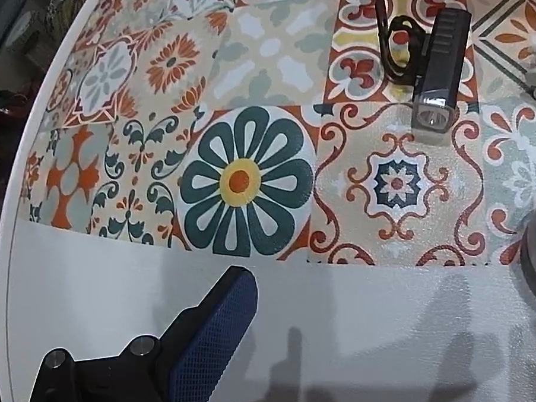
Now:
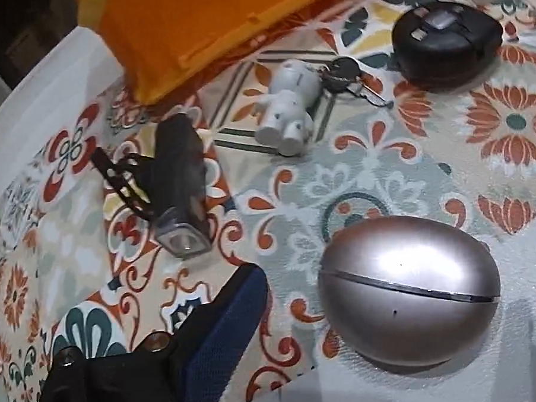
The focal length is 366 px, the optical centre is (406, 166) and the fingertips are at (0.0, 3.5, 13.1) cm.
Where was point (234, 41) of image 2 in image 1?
out of view
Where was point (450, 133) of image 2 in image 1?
out of view
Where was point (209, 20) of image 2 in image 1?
out of view
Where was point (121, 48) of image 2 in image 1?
out of view
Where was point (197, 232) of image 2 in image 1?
[449, 117]
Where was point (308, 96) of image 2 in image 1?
out of view
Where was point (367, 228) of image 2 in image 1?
out of view
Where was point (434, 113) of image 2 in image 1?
out of view
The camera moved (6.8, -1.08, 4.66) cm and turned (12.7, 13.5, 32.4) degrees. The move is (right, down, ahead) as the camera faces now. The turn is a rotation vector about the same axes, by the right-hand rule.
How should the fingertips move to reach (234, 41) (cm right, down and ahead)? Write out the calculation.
Same point in image 1: out of view, so can't triangulate
Depth by eye ≈ 21.4 cm
Right of the camera ≈ -11.5 cm
Down from the camera ≈ -8.3 cm
From the fingertips = (right, down, depth) - fingertips = (-11.5, -8.3, 21.4) - (0.0, 3.5, 13.1) = (-11.5, -11.8, 8.3) cm
Is that point where the fingertips would close? no
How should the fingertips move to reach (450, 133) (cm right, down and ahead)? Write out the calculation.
Same point in image 1: out of view, so can't triangulate
Depth by eye ≈ 17.5 cm
Right of the camera = (x - centre x) · depth / focal length = (450 - 406) · 17.5 / 366 = 2.1 cm
Down from the camera = (y - centre y) · depth / focal length = (133 - 166) · 17.5 / 366 = -1.6 cm
From the fingertips = (right, down, depth) - fingertips = (2.1, -1.6, 17.5) - (0.0, 3.5, 13.1) = (2.1, -5.1, 4.4) cm
Is that point where the fingertips would close? no
